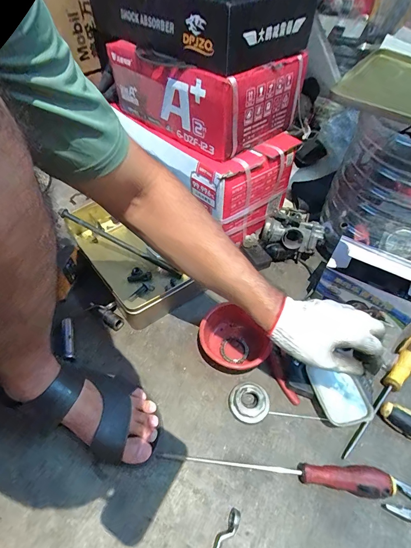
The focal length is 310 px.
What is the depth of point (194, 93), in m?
0.541
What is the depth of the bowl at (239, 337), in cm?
53.1
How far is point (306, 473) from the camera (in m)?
0.392
